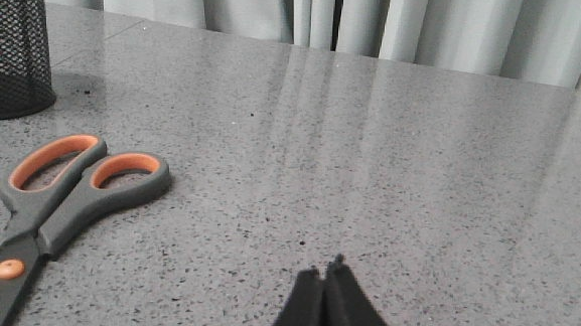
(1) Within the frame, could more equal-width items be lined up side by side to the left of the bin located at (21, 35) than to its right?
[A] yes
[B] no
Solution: B
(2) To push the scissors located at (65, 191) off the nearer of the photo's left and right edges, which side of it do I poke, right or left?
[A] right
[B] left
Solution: A
